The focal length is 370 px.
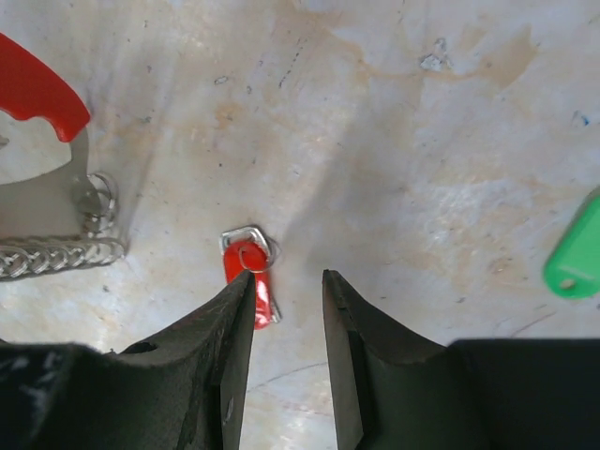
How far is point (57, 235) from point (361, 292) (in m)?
0.158

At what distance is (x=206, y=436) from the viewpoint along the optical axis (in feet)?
0.230

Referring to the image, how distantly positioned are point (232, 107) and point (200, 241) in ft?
0.222

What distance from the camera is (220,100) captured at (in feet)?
0.526

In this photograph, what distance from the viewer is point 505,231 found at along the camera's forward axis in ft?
0.493

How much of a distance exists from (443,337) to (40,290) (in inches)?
9.12

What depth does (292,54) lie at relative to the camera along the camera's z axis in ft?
0.485

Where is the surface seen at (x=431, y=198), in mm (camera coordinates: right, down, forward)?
(55, -12, 153)

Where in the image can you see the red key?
(262, 294)

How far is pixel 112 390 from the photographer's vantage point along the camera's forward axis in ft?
0.125

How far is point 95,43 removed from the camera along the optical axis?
0.541 feet

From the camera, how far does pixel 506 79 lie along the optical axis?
0.134 m

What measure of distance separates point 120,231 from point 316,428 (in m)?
0.154

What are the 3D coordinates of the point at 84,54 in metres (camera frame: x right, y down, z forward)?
(-0.099, -0.080, 0.168)

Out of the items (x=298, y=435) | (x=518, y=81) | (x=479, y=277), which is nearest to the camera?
(x=518, y=81)

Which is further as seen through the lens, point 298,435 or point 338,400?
point 298,435

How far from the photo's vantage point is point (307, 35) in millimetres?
144

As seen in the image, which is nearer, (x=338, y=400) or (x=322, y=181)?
(x=338, y=400)
